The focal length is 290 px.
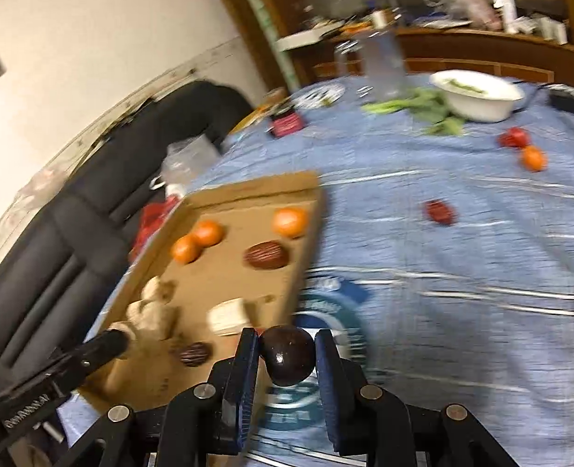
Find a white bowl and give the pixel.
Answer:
[476, 95]

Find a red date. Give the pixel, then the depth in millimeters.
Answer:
(440, 212), 236 millimeters

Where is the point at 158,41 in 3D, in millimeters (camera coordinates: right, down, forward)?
(-657, -1026, 1138)

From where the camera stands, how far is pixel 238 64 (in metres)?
1.492

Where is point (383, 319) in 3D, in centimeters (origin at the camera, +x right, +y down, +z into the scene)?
(7.3, 6.3, 19.9)

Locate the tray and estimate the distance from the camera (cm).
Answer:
(306, 239), 25.2 cm

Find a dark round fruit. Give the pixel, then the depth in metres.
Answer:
(288, 354), 0.107 metres

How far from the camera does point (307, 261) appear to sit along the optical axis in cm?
25.6

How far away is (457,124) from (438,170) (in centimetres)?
13.0

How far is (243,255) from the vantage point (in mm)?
305

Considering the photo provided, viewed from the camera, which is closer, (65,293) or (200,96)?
(65,293)

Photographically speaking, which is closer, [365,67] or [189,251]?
[189,251]

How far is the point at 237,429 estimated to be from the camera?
0.065m

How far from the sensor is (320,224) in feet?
0.967

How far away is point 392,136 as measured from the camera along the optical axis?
37.7cm

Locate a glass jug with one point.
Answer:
(383,67)

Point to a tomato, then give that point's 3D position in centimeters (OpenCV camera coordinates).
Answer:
[513, 138], at (29.1, -13.2, 26.8)

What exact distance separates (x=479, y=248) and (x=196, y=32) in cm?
170.4

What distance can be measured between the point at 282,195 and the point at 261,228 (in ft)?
0.159

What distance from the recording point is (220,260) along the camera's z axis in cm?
31.3

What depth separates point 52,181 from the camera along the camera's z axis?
846 mm

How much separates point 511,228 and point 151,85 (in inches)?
59.87

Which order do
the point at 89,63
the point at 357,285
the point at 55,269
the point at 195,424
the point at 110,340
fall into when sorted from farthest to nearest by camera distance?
the point at 89,63, the point at 55,269, the point at 357,285, the point at 110,340, the point at 195,424
